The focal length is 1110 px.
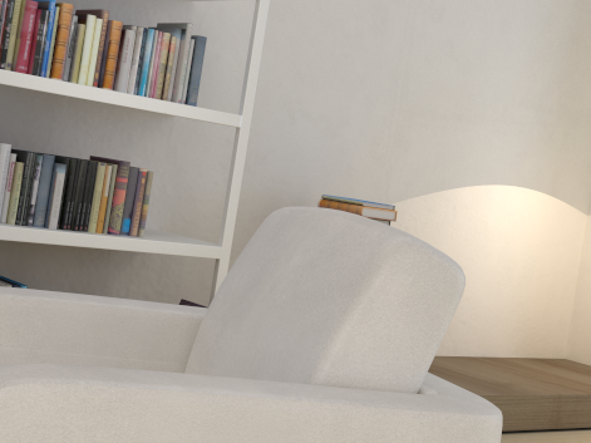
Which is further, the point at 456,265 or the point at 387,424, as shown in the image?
the point at 456,265

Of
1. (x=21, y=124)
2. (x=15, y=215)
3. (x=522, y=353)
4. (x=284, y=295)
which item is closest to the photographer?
(x=284, y=295)

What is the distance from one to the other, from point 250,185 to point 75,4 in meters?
1.08

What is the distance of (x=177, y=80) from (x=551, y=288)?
297 centimetres

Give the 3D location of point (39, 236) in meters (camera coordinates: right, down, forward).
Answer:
(-0.79, 0.05, 3.39)

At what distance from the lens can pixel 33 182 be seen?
11.2 ft

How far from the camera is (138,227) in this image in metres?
3.72

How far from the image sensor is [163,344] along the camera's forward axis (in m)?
2.46

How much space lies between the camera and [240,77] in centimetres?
442

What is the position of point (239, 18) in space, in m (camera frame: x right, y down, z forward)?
(-0.22, -0.81, 4.38)

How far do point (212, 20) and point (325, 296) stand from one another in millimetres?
2494

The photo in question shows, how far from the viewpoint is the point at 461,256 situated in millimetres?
5487

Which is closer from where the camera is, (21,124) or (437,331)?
(437,331)

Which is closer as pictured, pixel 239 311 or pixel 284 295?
pixel 284 295

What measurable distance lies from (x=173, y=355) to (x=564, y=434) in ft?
9.44

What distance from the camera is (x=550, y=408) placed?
16.0 feet

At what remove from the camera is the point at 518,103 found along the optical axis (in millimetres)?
5632

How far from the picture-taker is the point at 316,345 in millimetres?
1939

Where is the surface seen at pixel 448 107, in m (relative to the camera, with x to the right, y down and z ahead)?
(0.72, -0.54, 5.28)

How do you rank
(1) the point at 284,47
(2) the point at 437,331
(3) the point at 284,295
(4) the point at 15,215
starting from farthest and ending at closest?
(1) the point at 284,47, (4) the point at 15,215, (3) the point at 284,295, (2) the point at 437,331

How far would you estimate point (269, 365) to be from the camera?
2047mm

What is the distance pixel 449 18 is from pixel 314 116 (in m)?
0.95

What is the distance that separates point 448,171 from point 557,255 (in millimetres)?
1025
